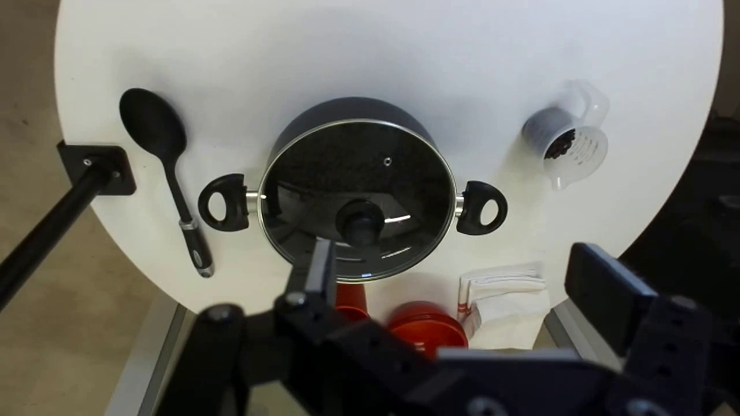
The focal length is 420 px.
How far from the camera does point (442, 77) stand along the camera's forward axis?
55.4 centimetres

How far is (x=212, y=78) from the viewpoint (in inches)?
21.04

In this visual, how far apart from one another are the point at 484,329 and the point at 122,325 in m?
1.553

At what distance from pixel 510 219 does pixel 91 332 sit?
1.788 meters

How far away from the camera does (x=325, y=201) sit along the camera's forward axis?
63.8 centimetres

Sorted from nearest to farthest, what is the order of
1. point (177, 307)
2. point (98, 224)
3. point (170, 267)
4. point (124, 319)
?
point (170, 267)
point (177, 307)
point (98, 224)
point (124, 319)

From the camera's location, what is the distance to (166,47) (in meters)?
0.510

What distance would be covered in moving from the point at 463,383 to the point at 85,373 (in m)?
2.309

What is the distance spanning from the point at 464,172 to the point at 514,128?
9.4cm

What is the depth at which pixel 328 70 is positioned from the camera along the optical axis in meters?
0.539

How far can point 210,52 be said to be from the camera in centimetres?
51.7

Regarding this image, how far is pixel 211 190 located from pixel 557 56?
46.7 centimetres

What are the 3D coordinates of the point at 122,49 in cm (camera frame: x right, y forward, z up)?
(-29.5, 50.8, 19.1)

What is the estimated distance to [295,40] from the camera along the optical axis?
0.516 meters

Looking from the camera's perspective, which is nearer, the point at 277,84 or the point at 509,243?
the point at 277,84

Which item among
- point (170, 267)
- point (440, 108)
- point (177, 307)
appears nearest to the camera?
point (440, 108)

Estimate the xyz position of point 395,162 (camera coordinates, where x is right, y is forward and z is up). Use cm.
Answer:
(3.6, 61.1, 6.7)

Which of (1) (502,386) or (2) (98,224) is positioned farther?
(2) (98,224)

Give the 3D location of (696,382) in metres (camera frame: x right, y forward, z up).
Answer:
(0.063, 0.082, -0.034)

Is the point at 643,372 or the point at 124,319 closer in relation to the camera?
the point at 643,372

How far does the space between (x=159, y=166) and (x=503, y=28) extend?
1.618 feet

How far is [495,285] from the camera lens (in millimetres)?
778

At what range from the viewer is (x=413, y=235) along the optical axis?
60.9cm
